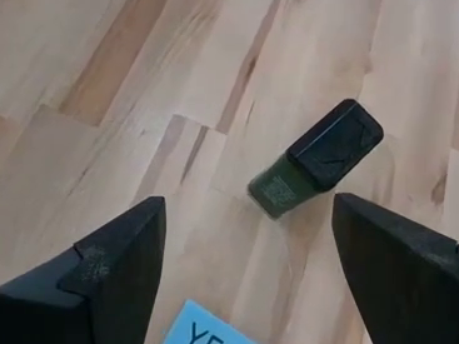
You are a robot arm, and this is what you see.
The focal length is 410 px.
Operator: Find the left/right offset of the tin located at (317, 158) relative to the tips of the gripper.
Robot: 1.9 in right
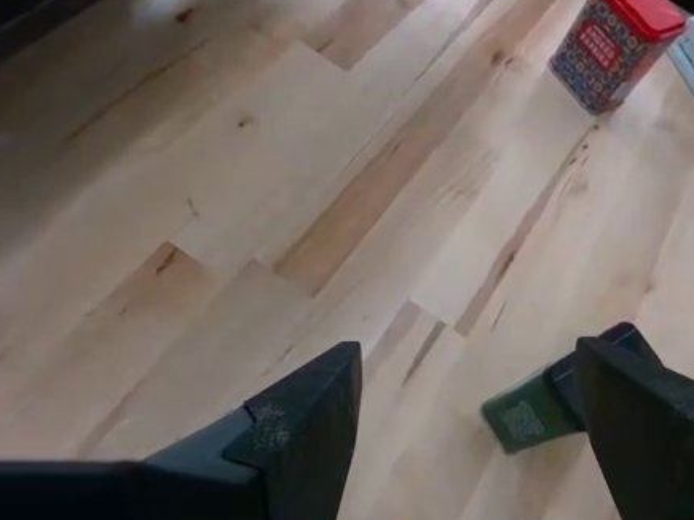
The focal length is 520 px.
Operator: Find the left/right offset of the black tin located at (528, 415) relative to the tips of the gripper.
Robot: 1.7 in right
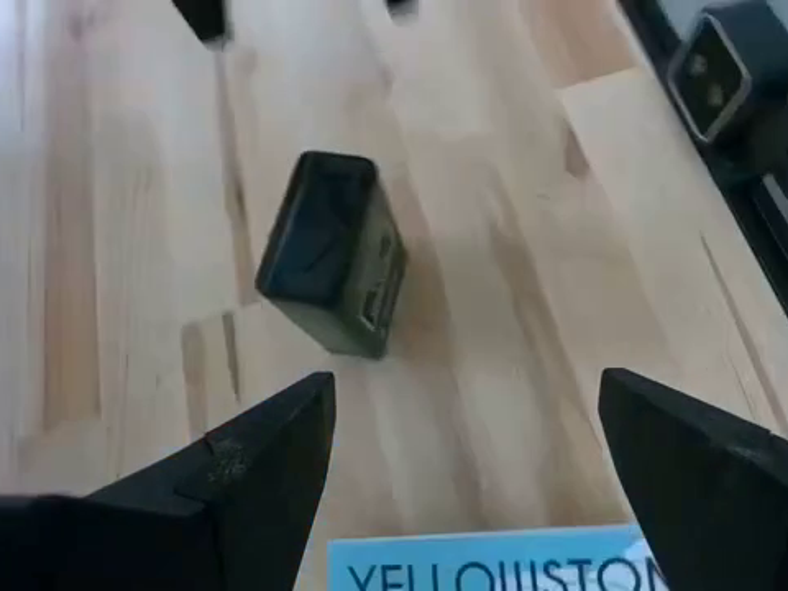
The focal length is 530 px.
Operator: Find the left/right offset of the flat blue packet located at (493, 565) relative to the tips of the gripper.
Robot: 0.7 in right
